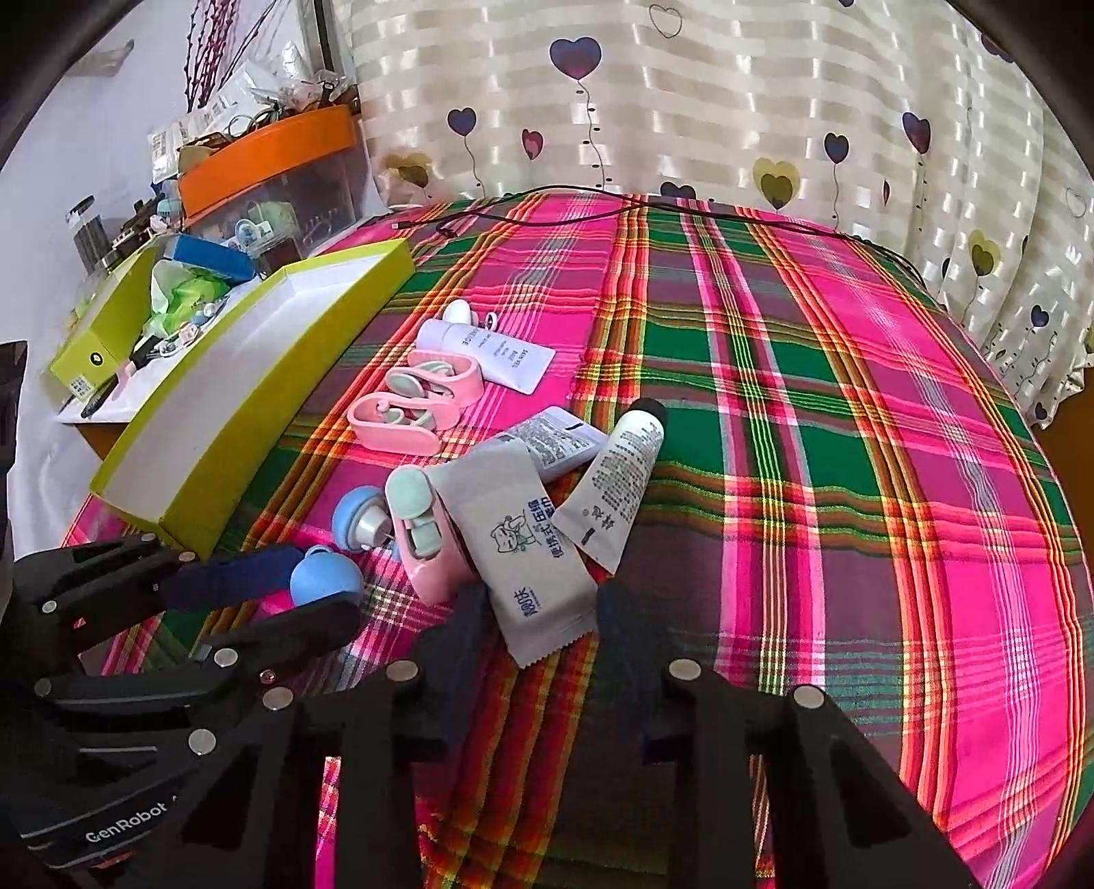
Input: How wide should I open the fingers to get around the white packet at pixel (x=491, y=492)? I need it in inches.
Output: It measures about 1.0 inches.
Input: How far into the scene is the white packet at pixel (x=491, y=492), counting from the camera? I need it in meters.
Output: About 0.131 meters.
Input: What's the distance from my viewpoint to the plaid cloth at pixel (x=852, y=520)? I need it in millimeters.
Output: The camera is 133 millimeters from the plaid cloth at pixel (x=852, y=520).
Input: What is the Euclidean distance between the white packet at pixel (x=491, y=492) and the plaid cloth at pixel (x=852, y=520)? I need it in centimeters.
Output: It comes to 13.9 centimeters.
